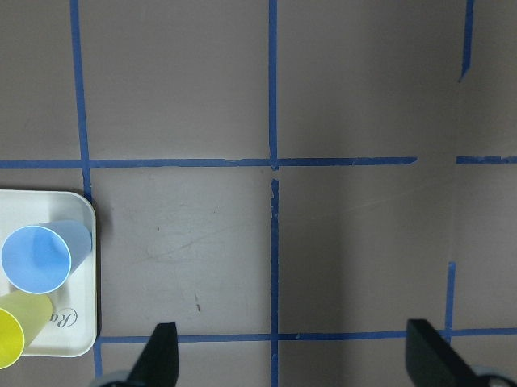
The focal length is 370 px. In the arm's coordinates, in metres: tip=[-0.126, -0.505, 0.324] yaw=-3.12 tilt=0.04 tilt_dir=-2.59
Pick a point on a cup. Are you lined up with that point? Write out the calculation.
Cup: pixel (42, 253)
Where the gripper would land: (264, 215)
Error right in the picture ≈ -0.277 m
Error up in the picture ≈ -0.039 m
Picture right, in the arm's axes = (cos(yaw), sin(yaw)) = (cos(-3.12), sin(-3.12)) = (-1.000, -0.022)
Picture up, in the arm's axes = (-sin(yaw), cos(yaw)) = (0.022, -1.000)
Move = error right × picture right + error up × picture up = -0.277 × (-1.000, -0.022) + (-0.039) × (0.022, -1.000) = (0.276, 0.045) m
New position = tip + move = (-0.126, -0.505) + (0.276, 0.045) = (0.150, -0.460) m
Length of the move = √(0.276² + 0.045²) = 0.280 m
Lined up (within 0.02 m)? 0.280 ≥ 0.02, so no
